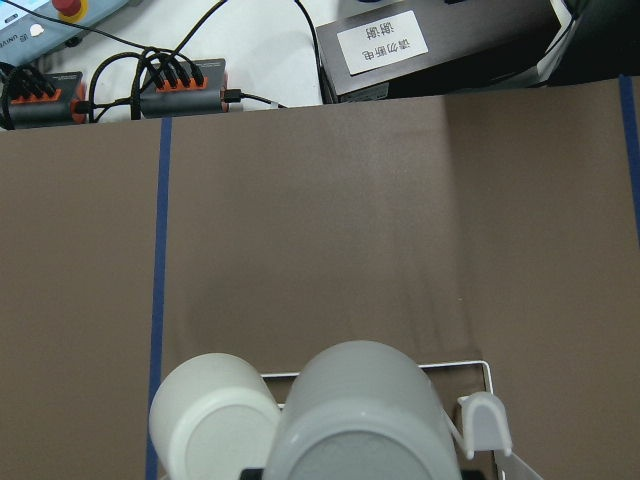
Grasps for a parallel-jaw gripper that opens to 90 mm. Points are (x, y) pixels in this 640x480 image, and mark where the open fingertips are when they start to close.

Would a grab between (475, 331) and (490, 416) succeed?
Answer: No

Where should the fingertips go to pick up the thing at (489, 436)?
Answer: [[427, 418], [512, 408]]

